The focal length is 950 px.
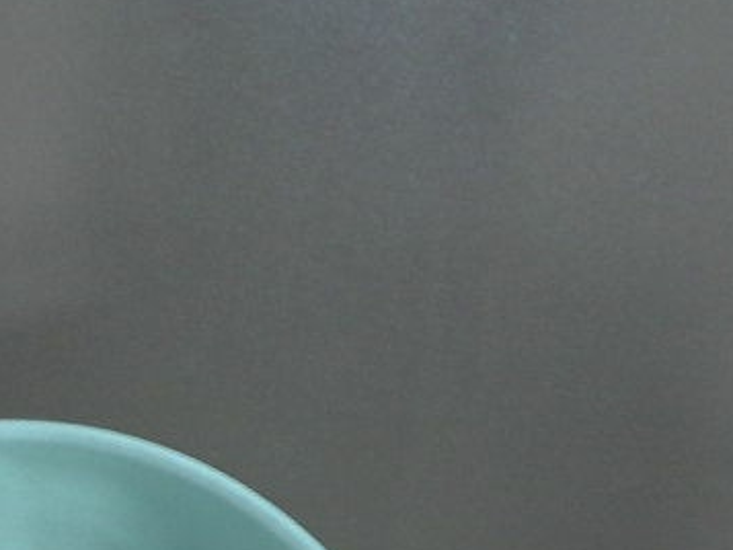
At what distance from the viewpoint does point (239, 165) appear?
204 mm

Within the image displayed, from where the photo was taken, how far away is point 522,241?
7.98 inches

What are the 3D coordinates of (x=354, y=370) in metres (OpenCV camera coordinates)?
(-0.003, 0.020, 0.198)

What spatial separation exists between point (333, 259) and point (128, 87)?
57 millimetres

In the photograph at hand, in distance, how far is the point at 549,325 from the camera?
200 mm

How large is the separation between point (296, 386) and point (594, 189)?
0.249ft

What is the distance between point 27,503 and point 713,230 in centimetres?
14.9

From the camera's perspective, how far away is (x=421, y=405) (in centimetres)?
19.8

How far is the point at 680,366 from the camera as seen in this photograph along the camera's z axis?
0.655ft

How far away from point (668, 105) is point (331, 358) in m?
0.090

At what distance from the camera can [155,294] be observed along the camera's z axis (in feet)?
0.656

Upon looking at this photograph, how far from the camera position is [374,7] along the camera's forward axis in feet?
0.686

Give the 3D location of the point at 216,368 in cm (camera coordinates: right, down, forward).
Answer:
(-3.1, 2.0, 19.8)

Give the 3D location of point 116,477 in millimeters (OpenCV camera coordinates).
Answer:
(-46, 38, 174)

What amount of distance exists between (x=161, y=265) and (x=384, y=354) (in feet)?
0.167

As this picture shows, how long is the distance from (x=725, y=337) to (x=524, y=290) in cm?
4.4

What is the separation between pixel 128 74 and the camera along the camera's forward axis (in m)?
0.206

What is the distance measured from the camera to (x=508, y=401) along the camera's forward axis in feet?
0.649
